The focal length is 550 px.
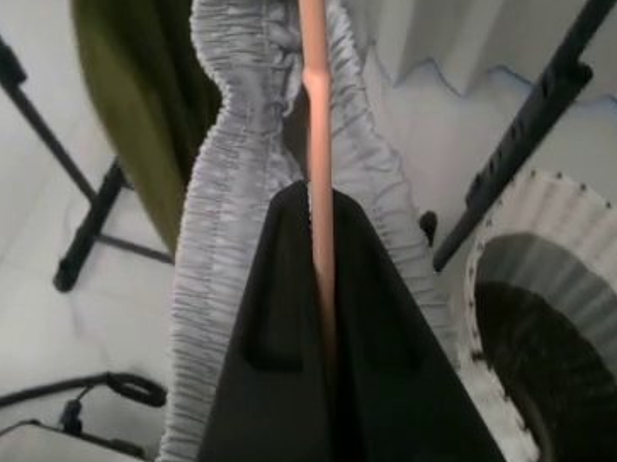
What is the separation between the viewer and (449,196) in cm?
131.1

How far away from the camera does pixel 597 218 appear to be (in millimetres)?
831

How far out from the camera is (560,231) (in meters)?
0.910

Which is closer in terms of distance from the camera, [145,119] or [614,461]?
[145,119]

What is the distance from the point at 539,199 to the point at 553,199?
23mm

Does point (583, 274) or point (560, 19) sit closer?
point (583, 274)

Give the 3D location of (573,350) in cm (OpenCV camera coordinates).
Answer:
(47.6, 21.5, 102.5)

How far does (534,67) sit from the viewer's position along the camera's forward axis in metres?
1.365

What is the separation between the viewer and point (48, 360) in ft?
3.662

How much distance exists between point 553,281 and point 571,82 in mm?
555

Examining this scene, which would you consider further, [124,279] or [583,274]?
[124,279]

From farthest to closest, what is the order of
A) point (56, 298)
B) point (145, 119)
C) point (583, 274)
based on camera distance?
point (56, 298) > point (583, 274) > point (145, 119)

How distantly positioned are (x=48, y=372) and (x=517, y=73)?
4.310 feet

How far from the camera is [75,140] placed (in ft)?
4.342

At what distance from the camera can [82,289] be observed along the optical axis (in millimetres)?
1180

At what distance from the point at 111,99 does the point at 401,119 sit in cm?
105.3

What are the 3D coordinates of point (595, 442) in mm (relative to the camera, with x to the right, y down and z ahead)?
(490, 362, 978)

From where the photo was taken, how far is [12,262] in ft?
3.924

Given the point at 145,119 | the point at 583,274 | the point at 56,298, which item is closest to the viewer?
the point at 145,119

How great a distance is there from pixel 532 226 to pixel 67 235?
976 mm

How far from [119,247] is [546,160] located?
1.044 m

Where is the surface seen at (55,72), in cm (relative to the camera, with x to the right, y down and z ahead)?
(-68.1, -42.8, 140.4)

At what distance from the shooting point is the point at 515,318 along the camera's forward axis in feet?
3.521
